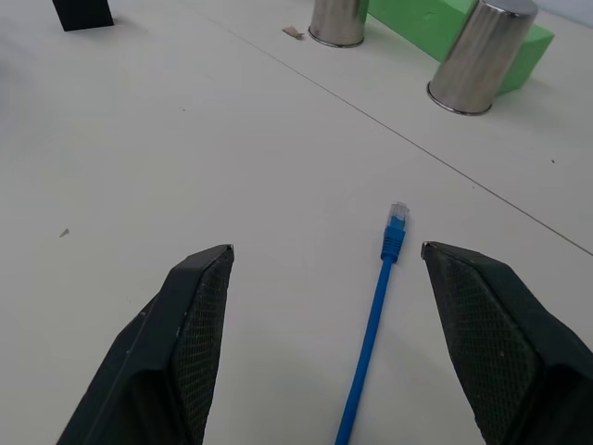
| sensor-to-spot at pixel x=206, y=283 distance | 76 mm |
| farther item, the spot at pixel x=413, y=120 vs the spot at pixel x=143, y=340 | the spot at pixel x=413, y=120 |
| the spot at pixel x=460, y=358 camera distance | 80 mm |
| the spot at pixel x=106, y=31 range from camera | 343 mm |
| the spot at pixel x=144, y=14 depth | 372 mm |
